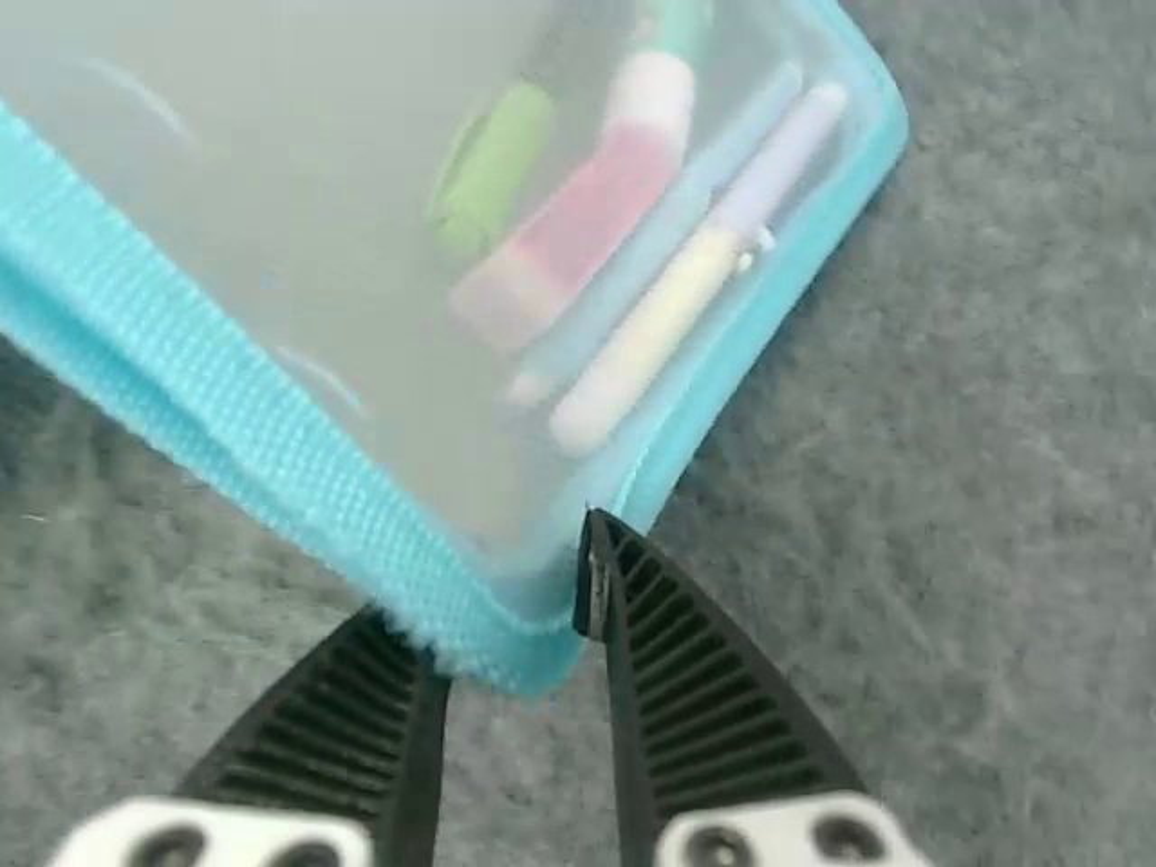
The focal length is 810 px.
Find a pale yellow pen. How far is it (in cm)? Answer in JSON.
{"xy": [660, 324], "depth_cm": 18.8}
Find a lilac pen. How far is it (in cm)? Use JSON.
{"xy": [779, 156], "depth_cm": 20.4}
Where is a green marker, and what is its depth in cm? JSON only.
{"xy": [492, 174], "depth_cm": 19.2}
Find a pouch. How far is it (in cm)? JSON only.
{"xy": [270, 235], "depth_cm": 17.7}
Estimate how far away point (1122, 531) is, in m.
0.228
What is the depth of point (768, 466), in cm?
21.0
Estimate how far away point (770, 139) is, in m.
0.205
